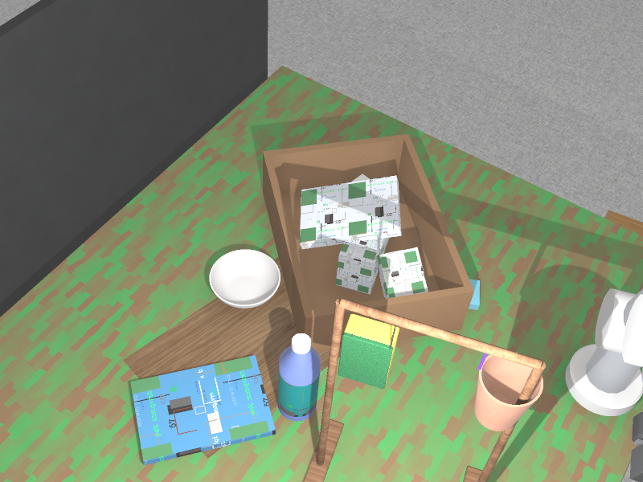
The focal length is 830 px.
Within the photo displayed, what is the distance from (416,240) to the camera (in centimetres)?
166.4

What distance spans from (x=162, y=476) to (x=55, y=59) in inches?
27.85

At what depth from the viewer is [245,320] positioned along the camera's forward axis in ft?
5.000

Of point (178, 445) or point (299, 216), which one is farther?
point (299, 216)

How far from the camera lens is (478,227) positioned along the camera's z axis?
1699 millimetres

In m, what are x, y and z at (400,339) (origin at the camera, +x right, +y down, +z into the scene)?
(0.144, 0.179, 1.517)

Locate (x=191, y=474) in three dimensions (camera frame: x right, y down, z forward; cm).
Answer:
(-20.8, 37.4, 133.4)

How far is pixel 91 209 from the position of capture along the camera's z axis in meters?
1.680

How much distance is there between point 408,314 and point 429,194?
0.853 ft

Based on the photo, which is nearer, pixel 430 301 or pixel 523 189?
pixel 430 301

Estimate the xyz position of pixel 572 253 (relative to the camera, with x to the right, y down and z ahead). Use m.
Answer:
(0.504, 0.025, 1.670)

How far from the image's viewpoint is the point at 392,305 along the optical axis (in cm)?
142.2

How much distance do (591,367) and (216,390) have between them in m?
0.644

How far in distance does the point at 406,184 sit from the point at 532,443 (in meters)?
0.577

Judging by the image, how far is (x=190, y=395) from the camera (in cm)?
140.5

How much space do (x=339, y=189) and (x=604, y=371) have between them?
577mm

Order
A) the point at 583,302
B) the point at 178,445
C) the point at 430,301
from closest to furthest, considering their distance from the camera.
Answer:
the point at 178,445 → the point at 430,301 → the point at 583,302

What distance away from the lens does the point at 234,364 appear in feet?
4.751

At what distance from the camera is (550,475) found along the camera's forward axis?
4.483ft

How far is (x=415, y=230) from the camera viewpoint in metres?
1.680

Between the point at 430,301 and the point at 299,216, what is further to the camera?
the point at 299,216

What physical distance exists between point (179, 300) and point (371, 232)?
378 millimetres

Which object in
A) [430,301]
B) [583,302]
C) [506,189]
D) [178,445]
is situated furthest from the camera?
[506,189]
